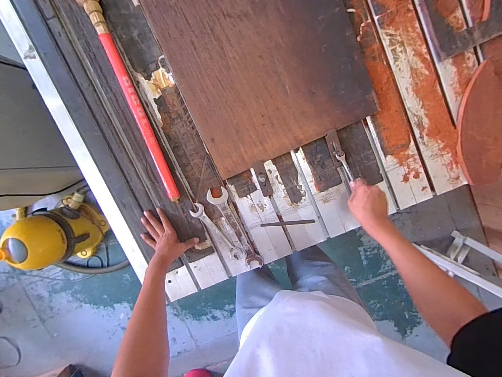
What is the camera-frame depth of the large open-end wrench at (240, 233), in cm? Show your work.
Edges: (213, 188), (255, 268)
Real size parallel to the image plane ≈ 24.8 cm
Apparent size = √((255 - 213)² + (268 - 188)²) = 90 px
Focal length ≈ 220 px
Distance from the camera = focal length · real size / apparent size = 220 · 24.8 / 90 = 60.6 cm
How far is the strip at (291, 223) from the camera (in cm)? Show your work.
Edges: (260, 225), (315, 220)
Real size parallel to the image plane ≈ 15.2 cm
Apparent size = √((315 - 260)² + (225 - 220)²) = 55 px
Distance from the camera = focal length · real size / apparent size = 220 · 15.2 / 55 = 60.8 cm
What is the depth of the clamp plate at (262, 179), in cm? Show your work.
Edges: (256, 162), (269, 197)
Real size parallel to the image plane ≈ 10.1 cm
Apparent size = √((269 - 256)² + (197 - 162)²) = 37 px
Distance from the camera = focal length · real size / apparent size = 220 · 10.1 / 37 = 60.1 cm
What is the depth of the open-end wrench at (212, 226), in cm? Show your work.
Edges: (193, 204), (242, 256)
Real size parallel to the image plane ≈ 20.0 cm
Apparent size = √((242 - 193)² + (256 - 204)²) = 71 px
Distance from the camera = focal length · real size / apparent size = 220 · 20.0 / 71 = 62.0 cm
